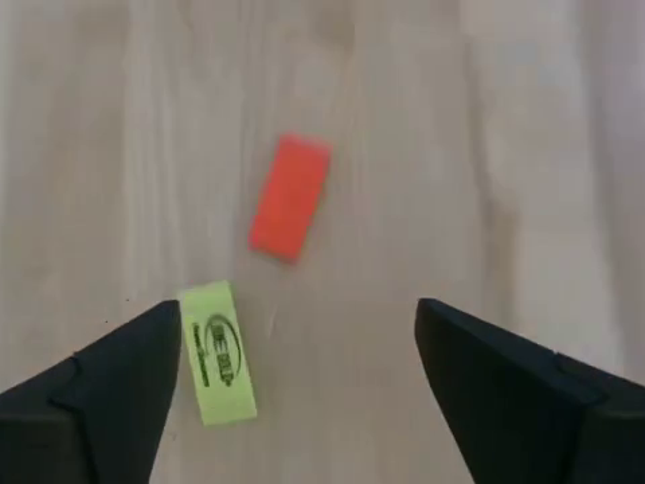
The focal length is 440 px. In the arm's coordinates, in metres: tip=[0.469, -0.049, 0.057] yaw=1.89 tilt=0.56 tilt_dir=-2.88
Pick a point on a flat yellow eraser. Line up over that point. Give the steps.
Flat yellow eraser: pixel (218, 352)
Where the gripper would land: (284, 327)
Gap right in the picture ~ -0.025 m
Gap up in the picture ~ -0.010 m
Picture right, in the arm's axes = (cos(yaw), sin(yaw)) = (cos(1.89), sin(1.89)) = (-0.314, 0.949)
Picture up, in the arm's axes = (-sin(yaw), cos(yaw)) = (-0.949, -0.314)
Move = gap right * picture right + gap up * picture up = -0.025 * (-0.314, 0.949) + (-0.010) * (-0.949, -0.314) = (0.017, -0.021) m
Target = tip + move = (0.469, -0.049) + (0.017, -0.021) = (0.486, -0.070) m
Distance to move = sqrt(0.017**2 + (-0.021)**2) = 0.027 m
Lined up already (within 0.02 m)? 0.027 >= 0.02, so no
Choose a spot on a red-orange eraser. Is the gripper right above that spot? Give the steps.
Red-orange eraser: pixel (290, 198)
Where the gripper would land: (284, 327)
Gap right in the picture ~ 0.002 m
Gap up in the picture ~ 0.048 m
Picture right, in the arm's axes = (cos(yaw), sin(yaw)) = (cos(1.89), sin(1.89)) = (-0.314, 0.949)
Picture up, in the arm's axes = (-sin(yaw), cos(yaw)) = (-0.949, -0.314)
Move = gap right * picture right + gap up * picture up = 0.002 * (-0.314, 0.949) + 0.048 * (-0.949, -0.314) = (-0.046, -0.013) m
Target = tip + move = (0.469, -0.049) + (-0.046, -0.013) = (0.423, -0.062) m
Distance to move = sqrt((-0.046)**2 + (-0.013)**2) = 0.048 m
Lined up (within 0.02 m)? 0.048 >= 0.02, so no
